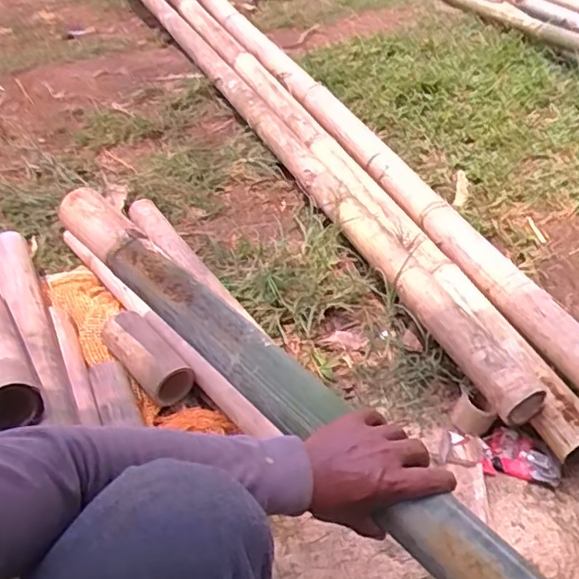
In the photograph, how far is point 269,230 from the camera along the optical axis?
1320 mm

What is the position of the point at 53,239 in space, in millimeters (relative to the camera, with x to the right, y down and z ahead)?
(-505, -108, 1302)

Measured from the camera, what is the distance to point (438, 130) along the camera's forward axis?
60.34 inches

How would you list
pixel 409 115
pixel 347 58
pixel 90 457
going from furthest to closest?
pixel 347 58
pixel 409 115
pixel 90 457

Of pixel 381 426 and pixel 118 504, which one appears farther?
pixel 381 426

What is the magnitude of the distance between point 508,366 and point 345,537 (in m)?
0.331

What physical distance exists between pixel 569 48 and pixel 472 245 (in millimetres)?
979

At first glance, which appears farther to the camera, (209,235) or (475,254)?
(209,235)

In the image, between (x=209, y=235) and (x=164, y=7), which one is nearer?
(x=209, y=235)

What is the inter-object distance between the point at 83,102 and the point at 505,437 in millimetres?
1528

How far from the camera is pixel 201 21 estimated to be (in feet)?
6.727

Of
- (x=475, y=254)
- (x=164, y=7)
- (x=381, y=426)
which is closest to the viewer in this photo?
(x=381, y=426)

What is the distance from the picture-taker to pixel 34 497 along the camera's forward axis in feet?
1.257

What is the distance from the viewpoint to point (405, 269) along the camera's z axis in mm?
1030

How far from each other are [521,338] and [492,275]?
0.469ft

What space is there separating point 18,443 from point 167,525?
0.125 metres

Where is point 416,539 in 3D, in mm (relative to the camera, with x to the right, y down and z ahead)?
(115, 228, 554)

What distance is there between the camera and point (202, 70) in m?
1.816

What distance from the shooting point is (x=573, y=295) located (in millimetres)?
1176

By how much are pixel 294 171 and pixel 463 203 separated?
0.377m

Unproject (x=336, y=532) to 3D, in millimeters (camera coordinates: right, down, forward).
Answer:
(61, 316, 791)

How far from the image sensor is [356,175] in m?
1.308

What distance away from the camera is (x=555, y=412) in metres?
0.860
